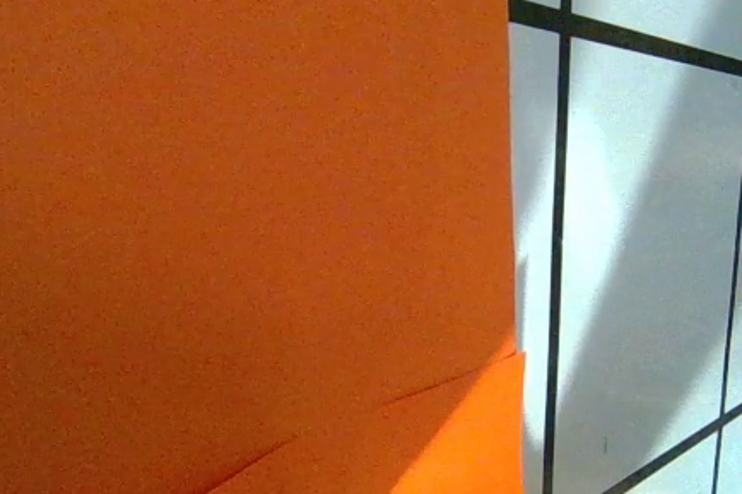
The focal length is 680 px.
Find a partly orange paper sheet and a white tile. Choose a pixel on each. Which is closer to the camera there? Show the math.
Partly orange paper sheet: pixel (132, 214), depth ~ 7.1 cm
White tile: pixel (657, 129), depth ~ 14.9 cm
Depths: 7.1 < 14.9
Answer: partly orange paper sheet
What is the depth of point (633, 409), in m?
0.16
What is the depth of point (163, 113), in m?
0.07
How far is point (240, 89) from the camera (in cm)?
7.8
